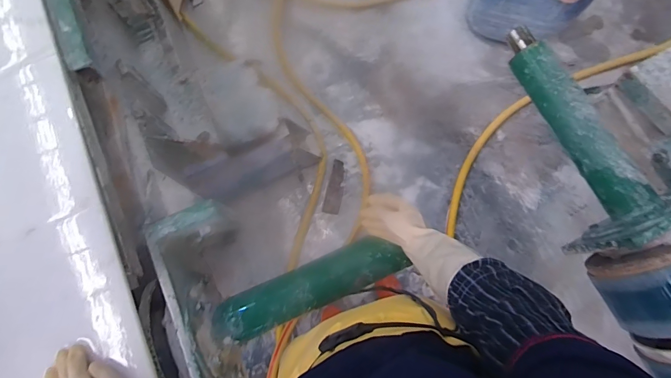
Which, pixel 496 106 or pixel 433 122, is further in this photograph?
pixel 496 106

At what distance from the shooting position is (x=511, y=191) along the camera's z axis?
1.341 meters

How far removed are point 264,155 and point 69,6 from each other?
57.4cm

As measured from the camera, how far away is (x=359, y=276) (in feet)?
2.263

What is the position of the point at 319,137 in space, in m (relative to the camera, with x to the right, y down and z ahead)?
(-0.058, -0.188, 1.355)

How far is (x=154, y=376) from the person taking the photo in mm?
563

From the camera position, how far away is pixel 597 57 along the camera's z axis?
146.3cm

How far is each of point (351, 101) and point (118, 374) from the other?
1.134m

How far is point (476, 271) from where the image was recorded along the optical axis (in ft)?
1.451

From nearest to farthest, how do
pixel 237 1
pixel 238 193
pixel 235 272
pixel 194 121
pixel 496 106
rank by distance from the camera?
pixel 194 121
pixel 238 193
pixel 235 272
pixel 496 106
pixel 237 1

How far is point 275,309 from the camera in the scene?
0.679m

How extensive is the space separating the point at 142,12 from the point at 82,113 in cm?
55.6

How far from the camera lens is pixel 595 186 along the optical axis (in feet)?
2.502

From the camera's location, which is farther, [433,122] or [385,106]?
[385,106]

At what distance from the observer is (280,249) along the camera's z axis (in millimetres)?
1366

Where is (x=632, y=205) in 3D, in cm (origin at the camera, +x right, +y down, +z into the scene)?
(57.1, 3.1, 72.0)

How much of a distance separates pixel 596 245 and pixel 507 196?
0.629 m

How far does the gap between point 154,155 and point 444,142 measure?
2.932ft

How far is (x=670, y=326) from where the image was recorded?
0.656 metres

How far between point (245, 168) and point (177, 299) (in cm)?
57.5

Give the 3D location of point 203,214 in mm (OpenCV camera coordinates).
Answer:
(-234, 46, 665)

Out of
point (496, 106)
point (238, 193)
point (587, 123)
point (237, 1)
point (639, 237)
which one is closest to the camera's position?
point (639, 237)

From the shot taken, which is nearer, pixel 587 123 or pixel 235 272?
pixel 587 123
